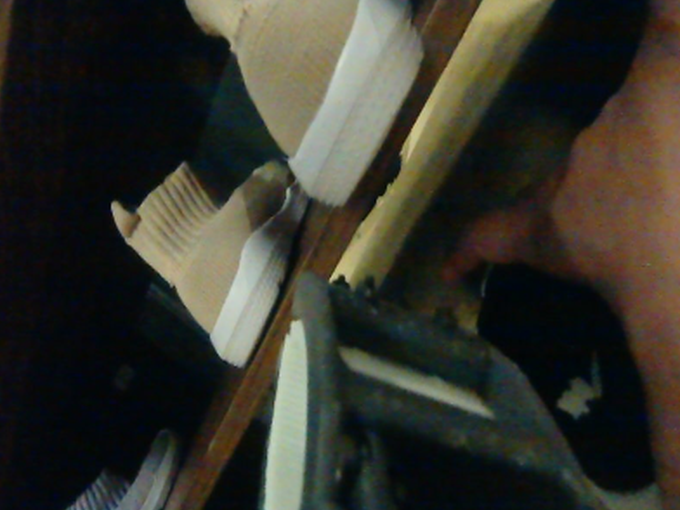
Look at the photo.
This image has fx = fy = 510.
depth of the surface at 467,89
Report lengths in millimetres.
about 418 millimetres

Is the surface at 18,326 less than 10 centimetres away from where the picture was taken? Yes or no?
no

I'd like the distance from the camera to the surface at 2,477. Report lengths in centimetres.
about 32.0 centimetres

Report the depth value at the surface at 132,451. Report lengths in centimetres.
about 38.7 centimetres

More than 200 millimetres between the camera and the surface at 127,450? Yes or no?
yes

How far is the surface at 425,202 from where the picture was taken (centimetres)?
about 39.2 centimetres

